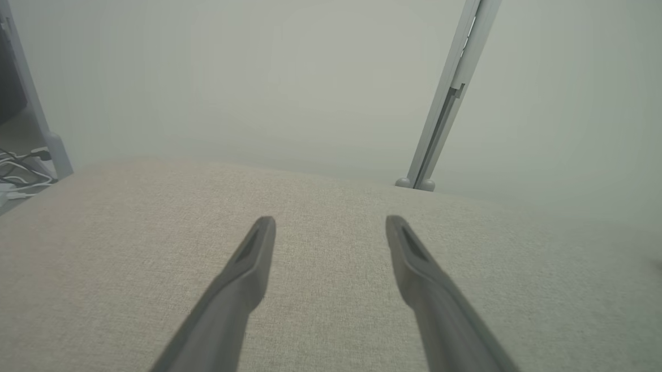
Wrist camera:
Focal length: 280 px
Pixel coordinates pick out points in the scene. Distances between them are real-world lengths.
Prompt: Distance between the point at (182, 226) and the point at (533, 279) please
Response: about 38.7 cm

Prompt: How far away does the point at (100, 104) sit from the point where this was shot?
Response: about 68.8 cm

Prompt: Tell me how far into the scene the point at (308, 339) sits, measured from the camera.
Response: about 20.1 cm

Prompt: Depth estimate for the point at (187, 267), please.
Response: about 24.5 cm

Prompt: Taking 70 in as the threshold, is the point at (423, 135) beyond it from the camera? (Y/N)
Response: N

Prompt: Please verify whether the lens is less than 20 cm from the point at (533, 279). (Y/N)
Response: N

